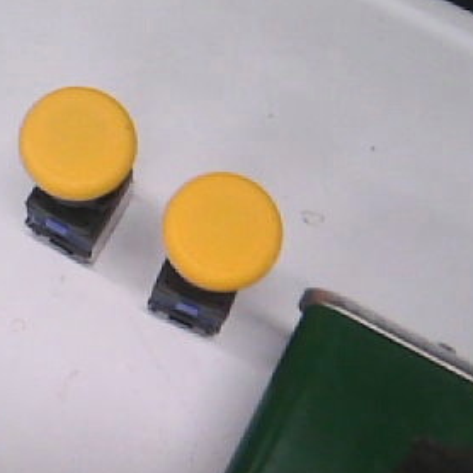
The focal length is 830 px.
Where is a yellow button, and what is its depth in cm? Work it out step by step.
Pixel: (79, 142)
Edges: (19, 143), (136, 143)
Span in the image = 136 - 19 = 117 px
True span: about 3.8 cm
Distance from the camera = focal length * true span / span in the image = 830 * 3.8 / 117 = 27.0 cm
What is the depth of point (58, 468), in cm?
31.6
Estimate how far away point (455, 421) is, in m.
0.255
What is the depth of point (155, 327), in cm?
33.0
